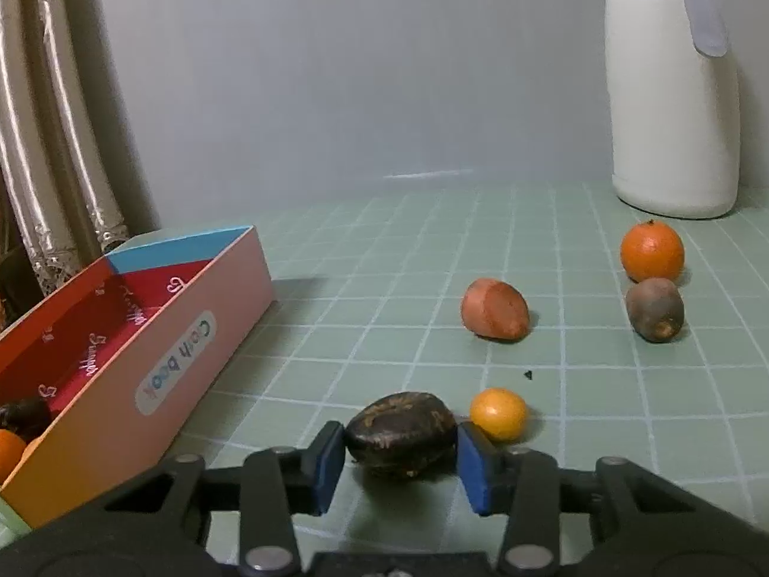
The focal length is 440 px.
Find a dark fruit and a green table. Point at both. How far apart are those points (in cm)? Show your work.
Dark fruit: at (401, 442), depth ≈ 12.8 cm
Green table: at (708, 427), depth ≈ 14.4 cm
Offset across the image ≈ 12.5 cm
Depth offset = 14.4 − 12.8 = 1.6 cm
Straight-line distance = √(offset across the image² + depth offset²) = √(12.5² + 1.6²) = 12.6 cm
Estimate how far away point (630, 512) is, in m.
0.065
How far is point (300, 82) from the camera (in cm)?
48.7
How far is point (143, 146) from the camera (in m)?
0.611
